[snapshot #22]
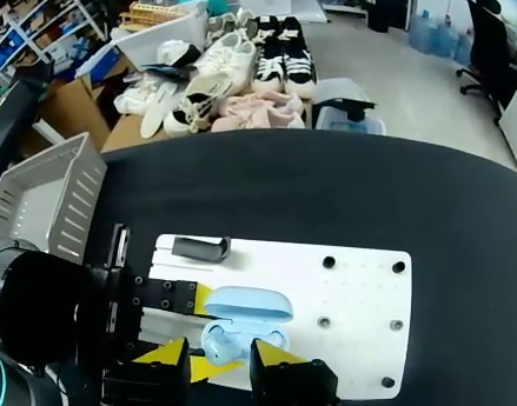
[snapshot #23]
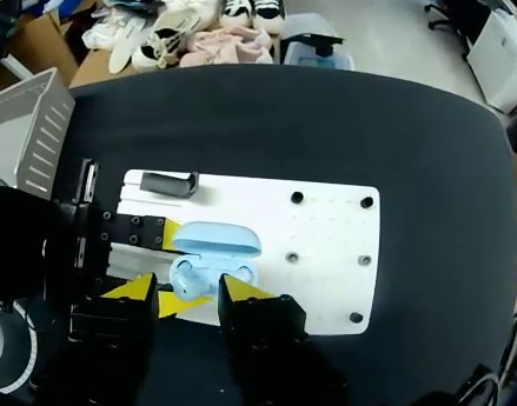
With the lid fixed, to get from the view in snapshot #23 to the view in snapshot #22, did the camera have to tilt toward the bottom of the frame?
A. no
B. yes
A.

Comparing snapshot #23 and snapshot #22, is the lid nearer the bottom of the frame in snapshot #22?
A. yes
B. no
A.

